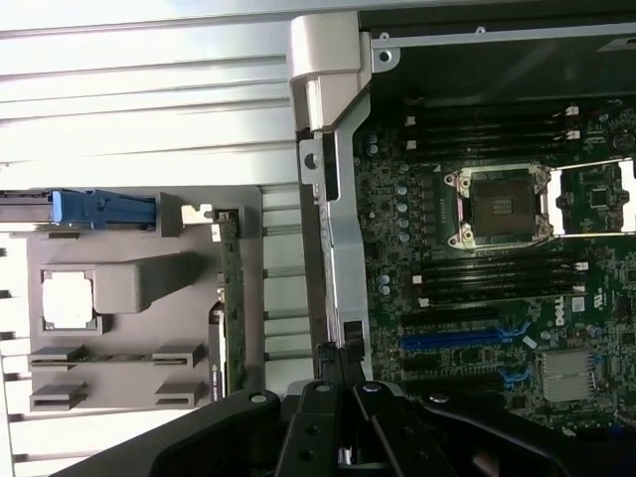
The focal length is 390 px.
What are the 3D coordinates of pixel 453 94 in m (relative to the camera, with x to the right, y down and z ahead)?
(0.114, -0.124, 0.325)

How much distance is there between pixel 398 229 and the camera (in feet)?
1.15

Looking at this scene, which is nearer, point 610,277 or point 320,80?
point 320,80

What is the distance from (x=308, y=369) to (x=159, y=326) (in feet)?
0.48

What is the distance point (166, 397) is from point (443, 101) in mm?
355

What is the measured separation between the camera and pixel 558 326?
357 mm

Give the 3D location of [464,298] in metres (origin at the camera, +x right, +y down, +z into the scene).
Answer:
(0.130, 0.049, 0.343)

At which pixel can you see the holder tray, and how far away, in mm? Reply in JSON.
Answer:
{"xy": [129, 288], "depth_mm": 224}

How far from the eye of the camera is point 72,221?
210 millimetres

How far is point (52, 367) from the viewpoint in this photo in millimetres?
339

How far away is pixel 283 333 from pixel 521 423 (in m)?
0.30

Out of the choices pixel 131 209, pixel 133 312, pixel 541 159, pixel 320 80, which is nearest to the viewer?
pixel 320 80

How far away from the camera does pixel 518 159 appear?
1.142 feet

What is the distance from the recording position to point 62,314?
0.35 m

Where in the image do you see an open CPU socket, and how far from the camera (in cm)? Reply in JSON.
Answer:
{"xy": [502, 204], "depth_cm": 34.9}

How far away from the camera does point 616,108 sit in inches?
13.72

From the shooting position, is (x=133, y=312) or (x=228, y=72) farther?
(x=228, y=72)

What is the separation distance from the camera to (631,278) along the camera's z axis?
356mm

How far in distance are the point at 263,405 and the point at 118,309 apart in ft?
0.53

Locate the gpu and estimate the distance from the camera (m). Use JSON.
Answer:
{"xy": [232, 298], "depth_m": 0.302}
